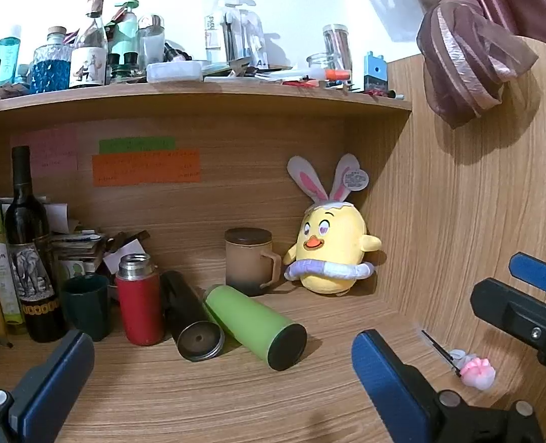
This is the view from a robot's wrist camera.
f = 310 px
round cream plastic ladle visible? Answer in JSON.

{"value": false}

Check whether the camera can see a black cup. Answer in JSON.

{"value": true}

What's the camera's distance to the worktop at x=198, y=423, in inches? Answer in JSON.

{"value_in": 10.3}

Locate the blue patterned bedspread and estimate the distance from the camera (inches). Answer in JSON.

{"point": null, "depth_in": null}

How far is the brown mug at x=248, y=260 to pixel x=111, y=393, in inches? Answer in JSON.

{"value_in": 13.1}

